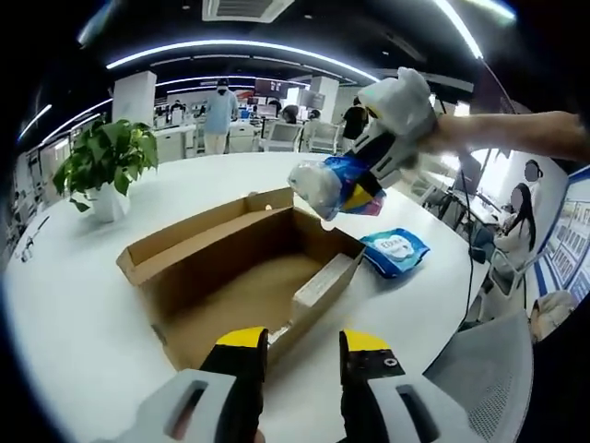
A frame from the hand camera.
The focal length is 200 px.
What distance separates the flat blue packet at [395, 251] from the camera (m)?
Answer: Approx. 0.376 meters
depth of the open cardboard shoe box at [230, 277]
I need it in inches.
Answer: Approx. 11.8 inches
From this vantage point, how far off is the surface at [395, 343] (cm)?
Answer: Approx. 24.8 centimeters
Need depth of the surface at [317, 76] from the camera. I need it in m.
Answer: Approx. 3.971 meters
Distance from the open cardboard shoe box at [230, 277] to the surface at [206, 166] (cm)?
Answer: Approx. 68.0 centimeters
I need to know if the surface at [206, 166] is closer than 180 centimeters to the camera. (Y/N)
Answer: Y
